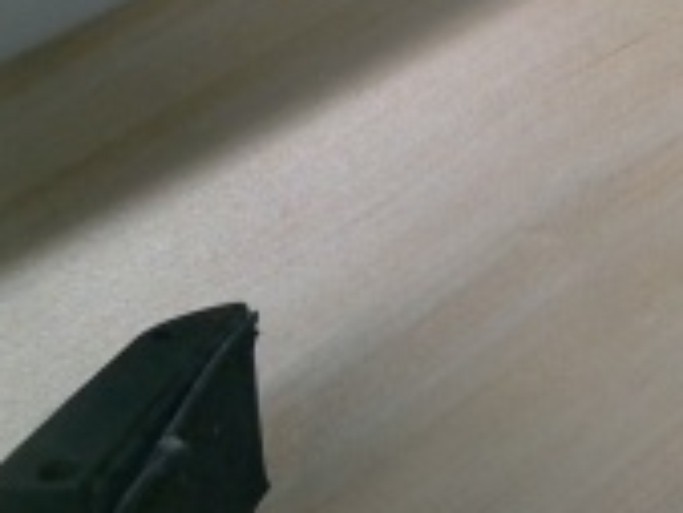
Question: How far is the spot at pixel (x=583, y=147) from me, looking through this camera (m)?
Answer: Estimated at 0.145 m.

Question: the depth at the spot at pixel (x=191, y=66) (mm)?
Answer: Roughly 141 mm from the viewpoint.

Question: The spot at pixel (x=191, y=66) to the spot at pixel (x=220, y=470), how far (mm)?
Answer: About 74 mm, straight-line.

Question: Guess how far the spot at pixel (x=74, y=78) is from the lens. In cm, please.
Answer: Estimated at 13.8 cm.

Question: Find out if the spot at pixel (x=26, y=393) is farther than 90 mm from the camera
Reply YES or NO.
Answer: YES.

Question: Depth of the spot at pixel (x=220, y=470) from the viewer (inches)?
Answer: I'd say 3.4 in.

